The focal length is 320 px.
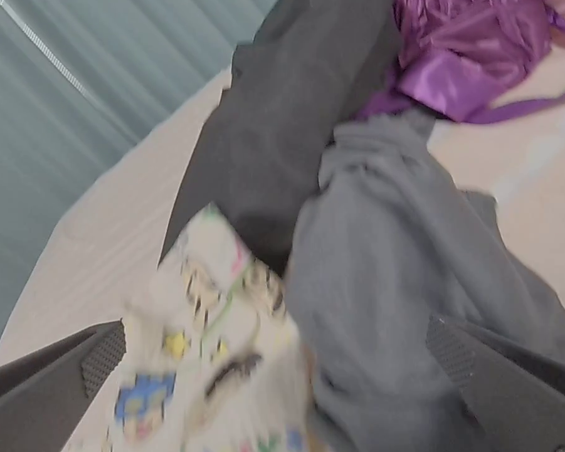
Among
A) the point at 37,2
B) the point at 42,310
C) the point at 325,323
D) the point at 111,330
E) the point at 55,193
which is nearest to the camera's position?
the point at 111,330

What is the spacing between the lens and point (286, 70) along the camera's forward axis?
0.171 meters

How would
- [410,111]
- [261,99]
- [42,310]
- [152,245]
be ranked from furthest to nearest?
[42,310]
[152,245]
[410,111]
[261,99]

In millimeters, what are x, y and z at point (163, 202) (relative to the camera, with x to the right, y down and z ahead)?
(-172, -30, 451)

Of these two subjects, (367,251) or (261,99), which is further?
(261,99)

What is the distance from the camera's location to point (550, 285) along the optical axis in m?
0.112

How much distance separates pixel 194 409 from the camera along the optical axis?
156mm

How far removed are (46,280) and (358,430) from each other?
2.481ft

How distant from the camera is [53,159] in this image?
3.811 feet

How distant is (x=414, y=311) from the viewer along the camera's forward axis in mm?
108

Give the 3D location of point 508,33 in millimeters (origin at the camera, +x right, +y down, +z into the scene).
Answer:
(154, -121, 166)

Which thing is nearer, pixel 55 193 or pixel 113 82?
pixel 113 82

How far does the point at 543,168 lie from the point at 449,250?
0.090 metres

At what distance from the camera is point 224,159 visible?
178 mm

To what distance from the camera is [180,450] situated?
0.472ft

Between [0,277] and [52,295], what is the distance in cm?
139.5

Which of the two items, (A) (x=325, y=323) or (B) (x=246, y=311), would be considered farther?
(B) (x=246, y=311)

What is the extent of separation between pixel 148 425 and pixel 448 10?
338 millimetres

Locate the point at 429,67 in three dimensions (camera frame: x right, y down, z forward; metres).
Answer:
(0.103, -0.104, 0.193)

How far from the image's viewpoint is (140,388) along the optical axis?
0.619 ft

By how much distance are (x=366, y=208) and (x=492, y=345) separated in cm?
7.1

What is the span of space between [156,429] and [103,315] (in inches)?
8.93

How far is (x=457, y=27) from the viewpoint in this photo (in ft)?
0.591
